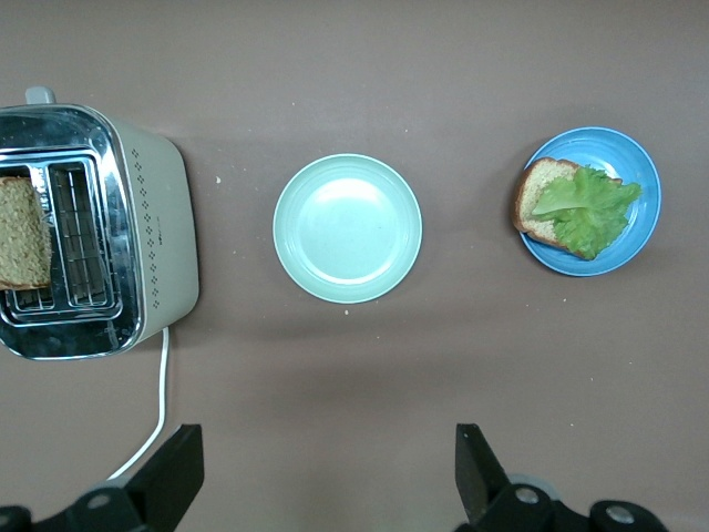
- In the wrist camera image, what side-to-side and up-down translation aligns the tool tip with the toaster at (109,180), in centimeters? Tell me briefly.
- It needs 22.7cm to the left and 12.7cm up.
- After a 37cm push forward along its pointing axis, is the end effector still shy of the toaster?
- no
